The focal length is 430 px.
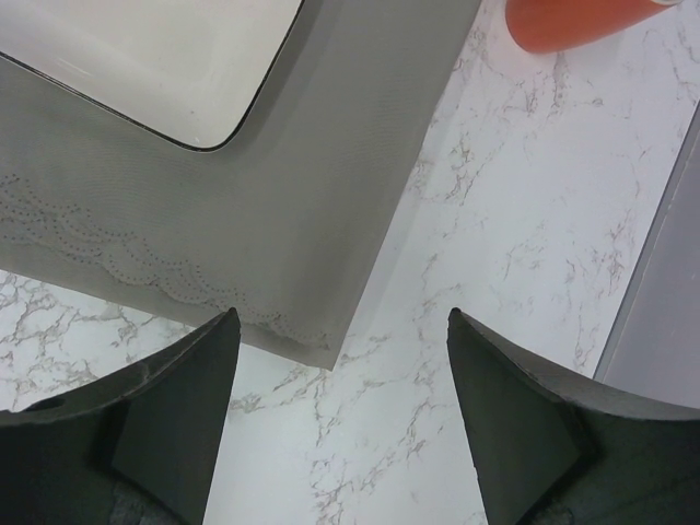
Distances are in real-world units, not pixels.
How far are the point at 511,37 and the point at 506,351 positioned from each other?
32.3cm

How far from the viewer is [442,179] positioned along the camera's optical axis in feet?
1.07

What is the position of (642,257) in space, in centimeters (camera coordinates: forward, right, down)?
(40.2, 28.0, -0.6)

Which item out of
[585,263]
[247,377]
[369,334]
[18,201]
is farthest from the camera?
[585,263]

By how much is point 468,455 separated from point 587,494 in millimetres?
312

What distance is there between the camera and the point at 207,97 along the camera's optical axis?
9.70 inches

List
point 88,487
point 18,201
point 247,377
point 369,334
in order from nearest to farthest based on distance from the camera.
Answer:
point 88,487, point 18,201, point 247,377, point 369,334

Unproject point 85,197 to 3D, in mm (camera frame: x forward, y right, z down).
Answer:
(238, -148, -37)

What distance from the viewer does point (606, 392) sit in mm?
80

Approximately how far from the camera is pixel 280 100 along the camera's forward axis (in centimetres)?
27.3

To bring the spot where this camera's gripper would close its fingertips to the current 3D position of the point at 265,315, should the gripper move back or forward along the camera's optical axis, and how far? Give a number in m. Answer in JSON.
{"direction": "forward", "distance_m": 0.120}

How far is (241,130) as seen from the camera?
26.6cm

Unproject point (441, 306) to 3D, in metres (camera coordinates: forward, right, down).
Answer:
(0.330, 0.072, 0.033)

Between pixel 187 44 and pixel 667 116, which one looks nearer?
pixel 187 44

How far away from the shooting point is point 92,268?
0.788ft

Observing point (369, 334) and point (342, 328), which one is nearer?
point (342, 328)

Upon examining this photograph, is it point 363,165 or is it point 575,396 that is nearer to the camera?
point 575,396

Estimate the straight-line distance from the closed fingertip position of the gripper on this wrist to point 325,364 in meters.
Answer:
0.14

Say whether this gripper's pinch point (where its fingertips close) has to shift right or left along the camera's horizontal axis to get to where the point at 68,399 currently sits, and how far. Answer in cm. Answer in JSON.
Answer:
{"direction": "left", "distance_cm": 4.9}

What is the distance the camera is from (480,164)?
1.101 ft

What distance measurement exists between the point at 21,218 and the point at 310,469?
0.24 metres

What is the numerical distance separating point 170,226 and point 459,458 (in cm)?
28.1

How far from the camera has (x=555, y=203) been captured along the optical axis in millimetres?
362

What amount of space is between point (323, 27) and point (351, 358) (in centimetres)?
22.5

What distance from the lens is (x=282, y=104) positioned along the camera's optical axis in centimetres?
27.3

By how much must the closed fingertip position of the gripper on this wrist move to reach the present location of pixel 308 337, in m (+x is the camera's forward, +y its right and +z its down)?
(0.108, -0.022, 0.024)

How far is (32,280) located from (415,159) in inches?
9.91
